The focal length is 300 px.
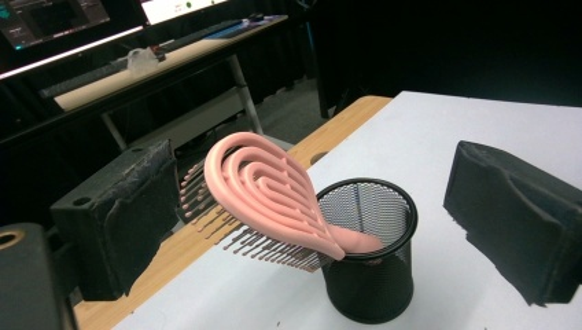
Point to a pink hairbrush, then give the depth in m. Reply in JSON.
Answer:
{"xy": [265, 200], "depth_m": 0.152}

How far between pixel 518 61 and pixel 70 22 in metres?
1.640

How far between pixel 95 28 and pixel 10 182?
2.426ft

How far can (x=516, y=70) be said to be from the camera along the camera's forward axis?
0.918m

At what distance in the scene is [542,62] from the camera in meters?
0.860

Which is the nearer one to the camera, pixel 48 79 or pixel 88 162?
pixel 48 79

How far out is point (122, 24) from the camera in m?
1.321

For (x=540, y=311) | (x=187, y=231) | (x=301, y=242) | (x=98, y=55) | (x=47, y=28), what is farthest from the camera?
(x=98, y=55)

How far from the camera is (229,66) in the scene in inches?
73.90

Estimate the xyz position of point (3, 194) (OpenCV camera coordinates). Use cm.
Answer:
(-120.2, 12.2, 123.7)

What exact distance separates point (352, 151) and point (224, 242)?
0.801 feet

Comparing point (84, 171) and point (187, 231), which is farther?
point (84, 171)

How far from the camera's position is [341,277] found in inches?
9.34

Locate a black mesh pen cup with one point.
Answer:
[369, 290]

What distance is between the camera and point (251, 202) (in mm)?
143

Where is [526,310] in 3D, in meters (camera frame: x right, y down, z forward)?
(0.194, 0.119, 0.244)

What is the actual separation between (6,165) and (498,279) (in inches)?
65.56

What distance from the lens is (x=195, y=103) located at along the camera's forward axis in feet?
5.861

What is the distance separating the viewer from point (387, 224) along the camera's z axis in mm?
288
